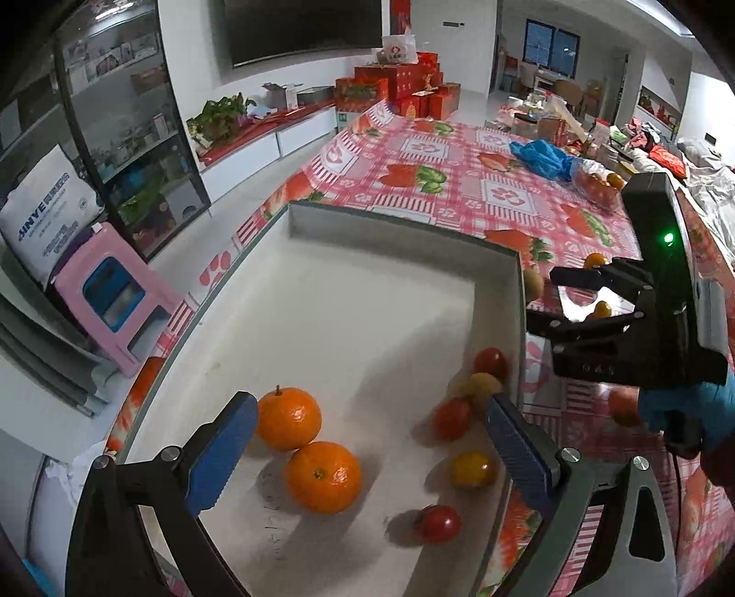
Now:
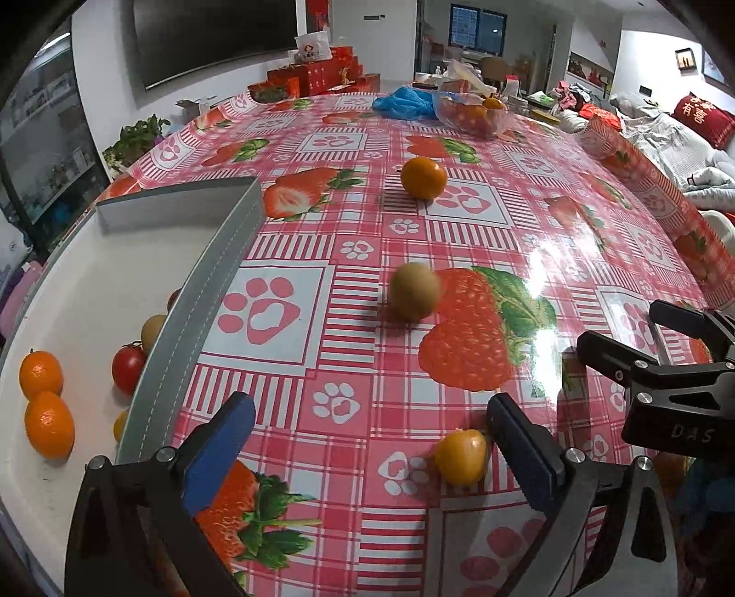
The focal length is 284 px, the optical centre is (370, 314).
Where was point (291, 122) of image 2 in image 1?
[449, 154]
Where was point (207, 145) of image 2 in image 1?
[368, 155]
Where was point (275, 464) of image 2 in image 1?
hidden
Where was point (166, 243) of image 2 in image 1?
[404, 278]
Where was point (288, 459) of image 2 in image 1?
hidden
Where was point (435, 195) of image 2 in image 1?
hidden
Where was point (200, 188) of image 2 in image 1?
[451, 236]
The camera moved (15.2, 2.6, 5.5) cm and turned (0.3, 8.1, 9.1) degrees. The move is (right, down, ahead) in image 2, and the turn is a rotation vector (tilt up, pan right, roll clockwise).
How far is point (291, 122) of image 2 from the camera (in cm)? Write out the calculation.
Match in image 1: (449, 154)
Lens distortion: too large to triangulate
Estimated depth ≈ 35.4 cm
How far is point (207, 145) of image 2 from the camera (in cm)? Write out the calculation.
Match in image 1: (368, 155)
Lens distortion: too large to triangulate
Estimated depth ≈ 32.0 cm
